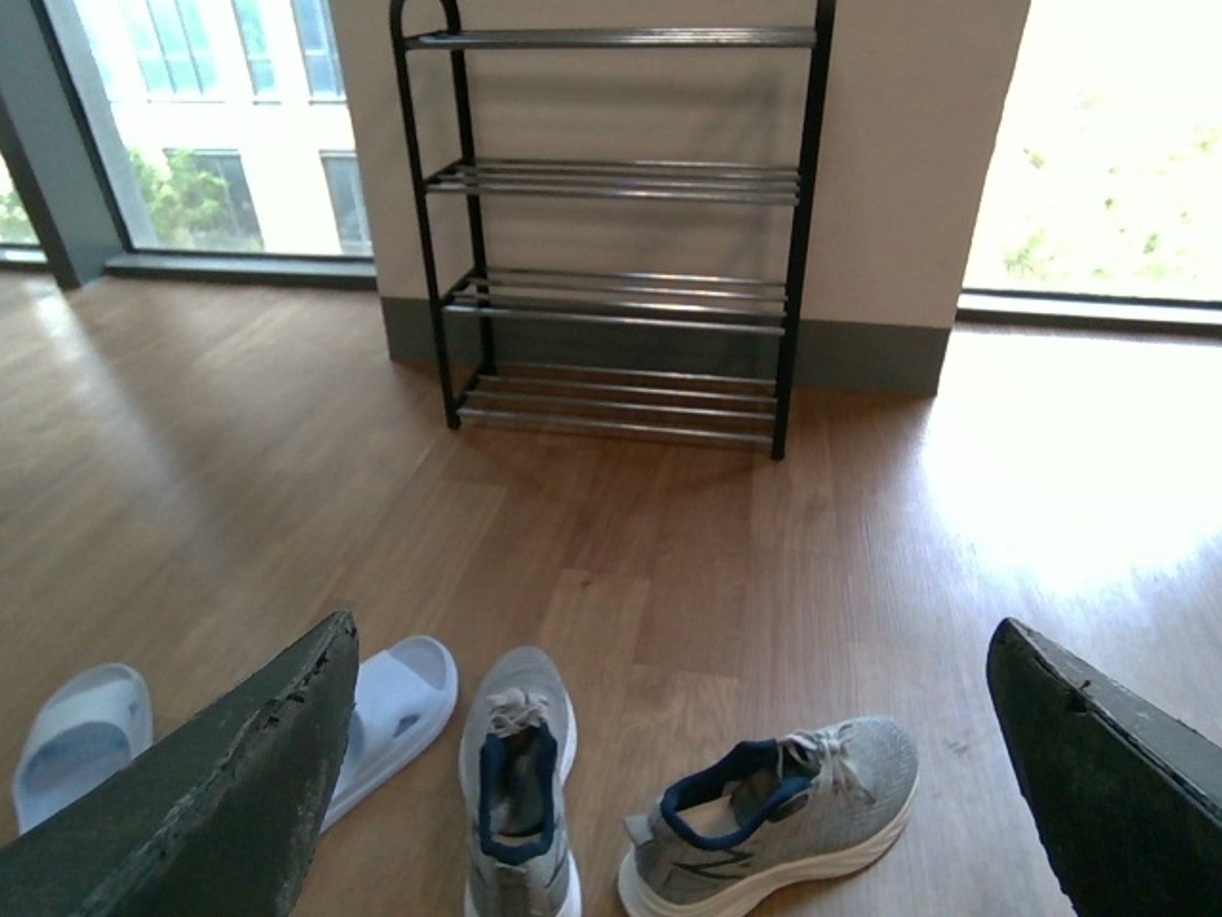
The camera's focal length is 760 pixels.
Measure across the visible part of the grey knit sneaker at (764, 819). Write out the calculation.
Actual span ≈ 25.7 cm
Endpoints: (619, 876), (915, 762)
Span in pixels = √((915 − 619)² + (876 − 762)²) = 317 px
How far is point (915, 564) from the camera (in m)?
0.908
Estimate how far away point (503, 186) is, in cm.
110.3
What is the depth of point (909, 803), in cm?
61.0
